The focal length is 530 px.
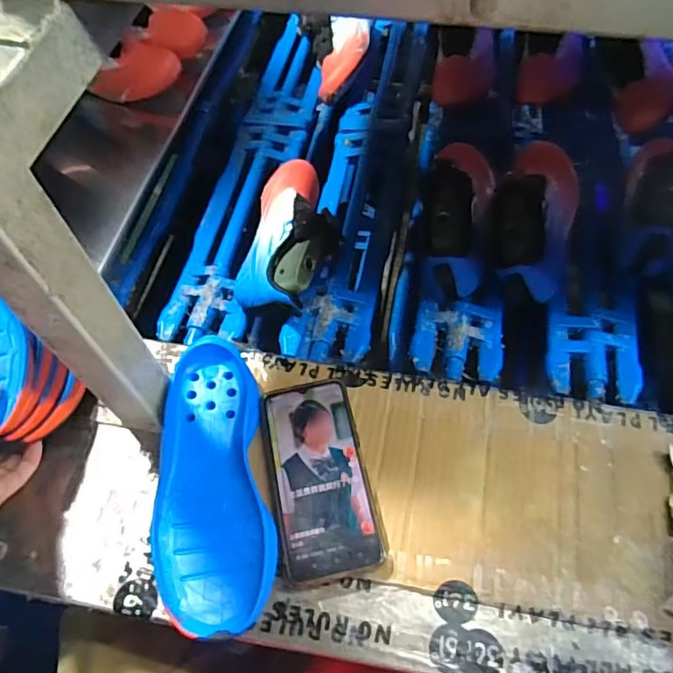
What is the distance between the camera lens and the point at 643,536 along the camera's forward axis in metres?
0.404

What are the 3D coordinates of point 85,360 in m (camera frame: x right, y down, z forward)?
(-0.173, 0.017, 0.373)

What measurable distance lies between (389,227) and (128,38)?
419mm

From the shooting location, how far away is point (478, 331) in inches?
21.90

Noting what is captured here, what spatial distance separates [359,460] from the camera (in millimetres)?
438

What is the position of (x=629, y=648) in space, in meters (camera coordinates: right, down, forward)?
(0.212, 0.226, 0.369)

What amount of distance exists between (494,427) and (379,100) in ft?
1.727

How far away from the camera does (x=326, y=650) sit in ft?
1.249

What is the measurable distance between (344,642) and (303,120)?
2.189 feet

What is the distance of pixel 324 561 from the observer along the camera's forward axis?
0.396 m

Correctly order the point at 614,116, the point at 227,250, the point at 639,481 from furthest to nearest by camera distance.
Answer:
1. the point at 614,116
2. the point at 227,250
3. the point at 639,481

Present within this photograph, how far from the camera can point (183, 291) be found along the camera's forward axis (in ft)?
2.021

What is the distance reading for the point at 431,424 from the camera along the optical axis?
46.7 cm

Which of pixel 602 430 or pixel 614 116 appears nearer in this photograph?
pixel 602 430

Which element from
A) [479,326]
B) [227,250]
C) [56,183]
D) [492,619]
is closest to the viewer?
[492,619]

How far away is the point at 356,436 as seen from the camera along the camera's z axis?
45.2 centimetres

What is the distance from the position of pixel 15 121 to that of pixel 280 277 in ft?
1.052

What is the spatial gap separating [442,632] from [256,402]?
23.3cm

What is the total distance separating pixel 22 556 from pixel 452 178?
1.688ft

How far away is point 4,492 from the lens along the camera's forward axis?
15.86 inches

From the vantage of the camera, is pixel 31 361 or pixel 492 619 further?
pixel 31 361

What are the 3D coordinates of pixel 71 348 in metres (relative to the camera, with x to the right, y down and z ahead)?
(-0.176, 0.009, 0.360)

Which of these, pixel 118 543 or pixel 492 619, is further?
pixel 118 543
